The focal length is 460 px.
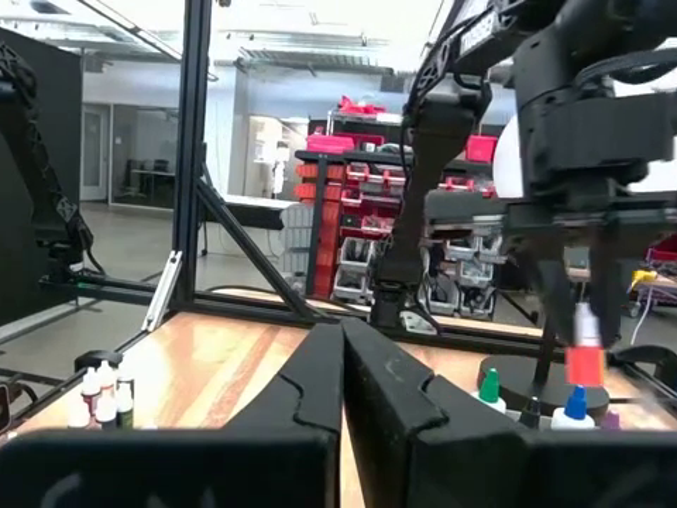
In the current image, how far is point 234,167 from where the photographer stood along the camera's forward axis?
16.692 feet

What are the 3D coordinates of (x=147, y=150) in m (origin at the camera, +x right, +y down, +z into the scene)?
(-2.151, -1.165, 4.948)

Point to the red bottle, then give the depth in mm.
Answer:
(587, 352), 284 mm

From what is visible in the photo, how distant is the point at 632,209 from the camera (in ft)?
0.921

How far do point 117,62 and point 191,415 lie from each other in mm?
5349

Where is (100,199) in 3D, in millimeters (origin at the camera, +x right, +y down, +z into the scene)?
(-2715, -621, 4972)

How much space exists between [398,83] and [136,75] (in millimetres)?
2877

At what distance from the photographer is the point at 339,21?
4.638 m

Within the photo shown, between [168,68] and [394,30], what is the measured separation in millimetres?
2423

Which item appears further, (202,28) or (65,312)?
(65,312)

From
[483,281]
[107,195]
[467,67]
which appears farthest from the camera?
[107,195]

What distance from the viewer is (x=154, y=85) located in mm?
4846

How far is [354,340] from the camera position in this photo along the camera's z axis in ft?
0.300

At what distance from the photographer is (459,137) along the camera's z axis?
1.920 feet

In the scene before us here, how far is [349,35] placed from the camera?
186.09 inches

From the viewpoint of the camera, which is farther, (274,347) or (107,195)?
(107,195)

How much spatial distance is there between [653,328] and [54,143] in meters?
4.593

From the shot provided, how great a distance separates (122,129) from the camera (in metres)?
4.884
